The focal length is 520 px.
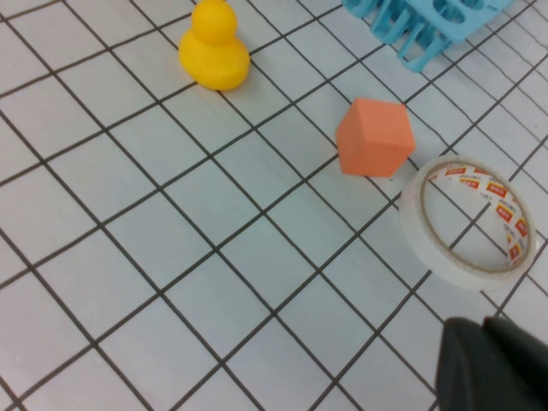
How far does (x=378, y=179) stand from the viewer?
0.357m

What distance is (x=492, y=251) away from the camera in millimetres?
362

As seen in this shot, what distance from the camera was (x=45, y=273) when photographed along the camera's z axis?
25.9cm

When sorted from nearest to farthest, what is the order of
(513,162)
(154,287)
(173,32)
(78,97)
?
(154,287) < (78,97) < (173,32) < (513,162)

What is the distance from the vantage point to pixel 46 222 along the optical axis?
27.1 centimetres

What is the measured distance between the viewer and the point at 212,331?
27.2 centimetres

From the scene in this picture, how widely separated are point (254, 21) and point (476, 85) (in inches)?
7.78

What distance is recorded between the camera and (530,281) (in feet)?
1.183

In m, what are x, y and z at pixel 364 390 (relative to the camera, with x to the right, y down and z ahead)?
(0.053, 0.098, 0.284)

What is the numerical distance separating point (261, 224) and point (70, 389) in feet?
0.443

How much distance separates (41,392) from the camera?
0.235 meters

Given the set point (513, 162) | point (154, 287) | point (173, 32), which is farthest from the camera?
point (513, 162)

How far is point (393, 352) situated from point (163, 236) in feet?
0.484

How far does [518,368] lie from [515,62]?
460mm

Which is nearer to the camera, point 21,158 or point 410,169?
point 21,158

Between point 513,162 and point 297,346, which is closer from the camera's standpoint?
point 297,346

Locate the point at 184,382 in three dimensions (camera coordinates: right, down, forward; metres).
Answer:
(-0.041, 0.084, 0.256)

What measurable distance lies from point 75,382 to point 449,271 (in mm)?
225

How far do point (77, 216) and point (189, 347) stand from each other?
9.2 centimetres

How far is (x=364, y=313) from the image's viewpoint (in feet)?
1.001

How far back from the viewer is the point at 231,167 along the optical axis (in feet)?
1.067

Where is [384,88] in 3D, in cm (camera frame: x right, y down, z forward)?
(9.1, -9.6, 40.5)

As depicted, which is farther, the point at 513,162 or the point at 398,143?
the point at 513,162
